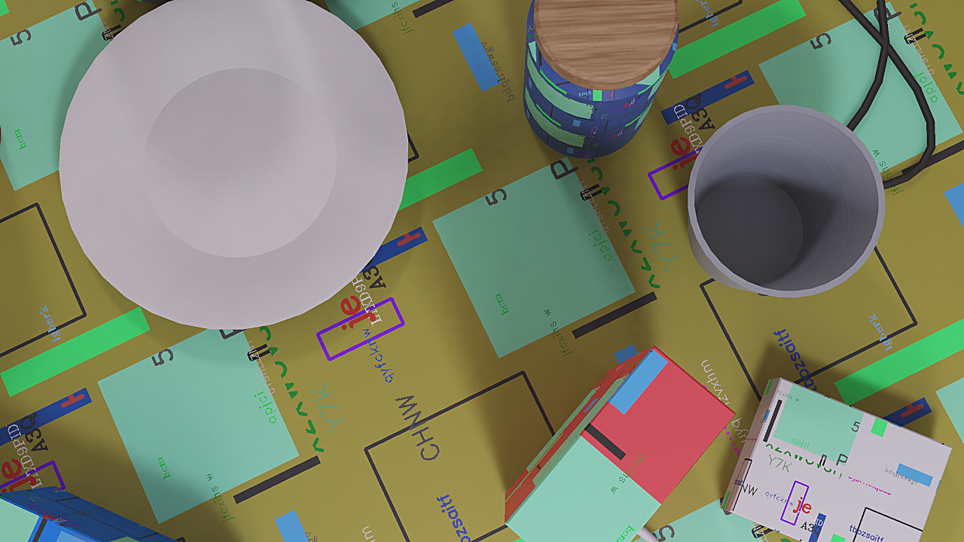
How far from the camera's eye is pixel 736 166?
1.895ft

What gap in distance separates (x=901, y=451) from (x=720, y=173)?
0.536ft

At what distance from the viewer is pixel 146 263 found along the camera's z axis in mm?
586

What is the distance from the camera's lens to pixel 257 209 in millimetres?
598

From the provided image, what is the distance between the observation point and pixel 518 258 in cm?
59.5

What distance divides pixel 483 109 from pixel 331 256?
0.114 m

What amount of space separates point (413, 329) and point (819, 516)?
223 mm

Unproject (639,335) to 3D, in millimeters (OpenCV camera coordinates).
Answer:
(83, 34, 588)

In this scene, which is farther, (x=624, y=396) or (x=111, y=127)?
(x=111, y=127)

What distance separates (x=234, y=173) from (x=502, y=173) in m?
0.143

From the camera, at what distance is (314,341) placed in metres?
0.591

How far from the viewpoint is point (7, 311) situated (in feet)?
1.958

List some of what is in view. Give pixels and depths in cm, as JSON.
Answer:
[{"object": "box", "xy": [617, 455], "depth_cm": 40.3}]

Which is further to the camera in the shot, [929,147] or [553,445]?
[929,147]

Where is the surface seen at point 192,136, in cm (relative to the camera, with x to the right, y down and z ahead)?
(-15.5, -7.2, 60.4)

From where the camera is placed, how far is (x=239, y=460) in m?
0.584

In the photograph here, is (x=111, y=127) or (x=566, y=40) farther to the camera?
(x=111, y=127)

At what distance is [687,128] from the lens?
23.74 inches
